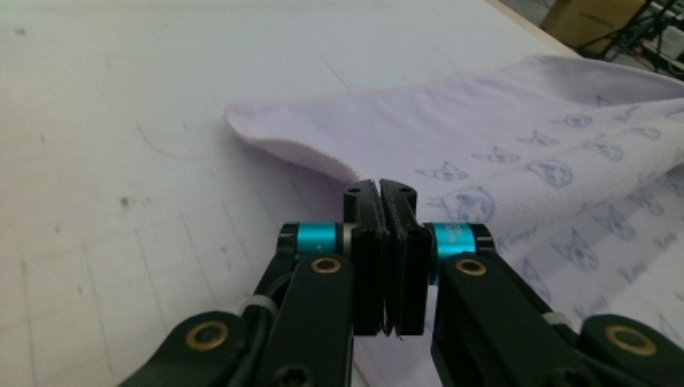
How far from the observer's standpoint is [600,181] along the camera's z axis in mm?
195

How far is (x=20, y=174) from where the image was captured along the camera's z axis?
6.24 inches

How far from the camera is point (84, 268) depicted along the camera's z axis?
0.459 ft

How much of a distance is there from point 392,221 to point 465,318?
32mm

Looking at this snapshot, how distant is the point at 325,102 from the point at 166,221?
0.424ft

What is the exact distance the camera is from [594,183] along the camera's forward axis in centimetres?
19.2

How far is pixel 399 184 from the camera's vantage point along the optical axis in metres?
0.106

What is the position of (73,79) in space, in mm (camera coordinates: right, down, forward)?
(-158, -67, 203)

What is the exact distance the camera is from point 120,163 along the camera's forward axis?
175 mm

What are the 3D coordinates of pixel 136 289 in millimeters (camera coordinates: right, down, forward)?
(-83, 39, 140)

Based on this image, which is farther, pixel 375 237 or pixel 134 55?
pixel 134 55

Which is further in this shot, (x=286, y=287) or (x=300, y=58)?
(x=300, y=58)

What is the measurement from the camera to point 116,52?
229 mm

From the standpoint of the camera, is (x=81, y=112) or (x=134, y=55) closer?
(x=81, y=112)

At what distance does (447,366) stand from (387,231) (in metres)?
0.032

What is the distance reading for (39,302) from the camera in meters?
0.129

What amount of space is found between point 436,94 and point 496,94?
0.218 feet

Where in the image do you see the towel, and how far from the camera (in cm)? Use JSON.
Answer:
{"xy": [525, 137], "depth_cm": 26.2}
